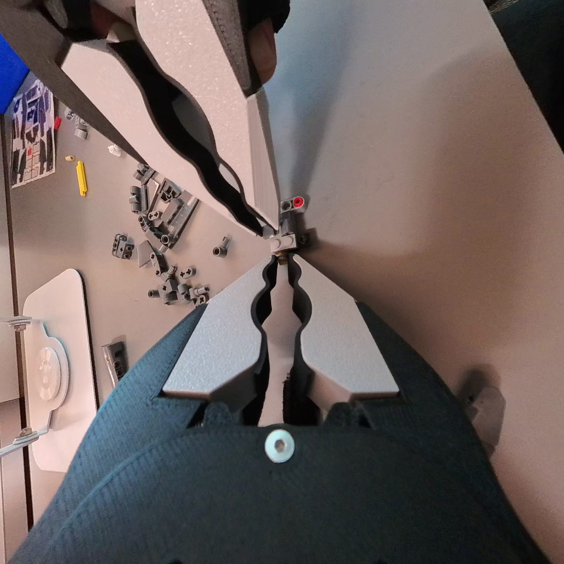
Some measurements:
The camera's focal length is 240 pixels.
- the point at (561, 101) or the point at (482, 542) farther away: the point at (561, 101)
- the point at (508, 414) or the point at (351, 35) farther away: the point at (351, 35)
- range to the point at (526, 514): 10.0 centimeters
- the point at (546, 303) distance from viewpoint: 10.0 centimeters
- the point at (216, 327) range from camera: 8.3 centimeters
